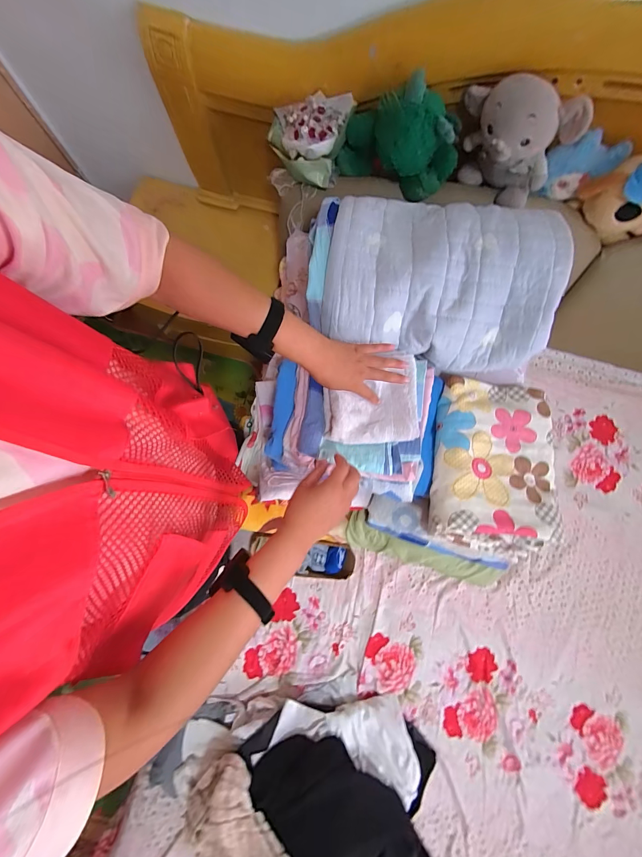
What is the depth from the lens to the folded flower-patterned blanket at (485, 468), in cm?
64.2
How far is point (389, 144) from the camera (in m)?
0.624
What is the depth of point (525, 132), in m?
0.601
